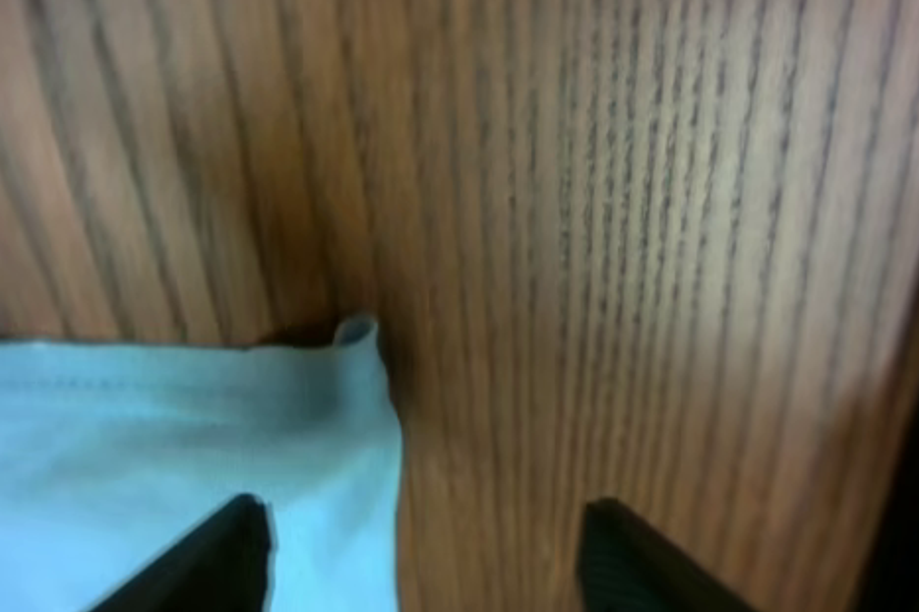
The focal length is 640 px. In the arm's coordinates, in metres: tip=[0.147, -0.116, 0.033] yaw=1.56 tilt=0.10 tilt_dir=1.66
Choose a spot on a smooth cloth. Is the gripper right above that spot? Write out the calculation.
Smooth cloth: pixel (16, 465)
Going straight down, the gripper lands at: (404, 380)
Gap right in the image: about -0.083 m
Gap up in the image: about -0.019 m
Image right, in the arm's axes = (cos(yaw), sin(yaw)) = (cos(1.56), sin(1.56)) = (0.011, 1.000)
Image up, in the arm's axes = (-sin(yaw), cos(yaw)) = (-1.000, 0.011)
Move = gap right * image right + gap up * image up = -0.083 * (0.011, 1.000) + (-0.019) * (-1.000, 0.011) = (0.018, -0.083) m
New position = tip + move = (0.147, -0.116) + (0.018, -0.083) = (0.165, -0.199) m
Distance to move = sqrt(0.018^2 + (-0.083)^2) = 0.085 m
Lined up (within 0.02 m)? 0.085 >= 0.02, so no
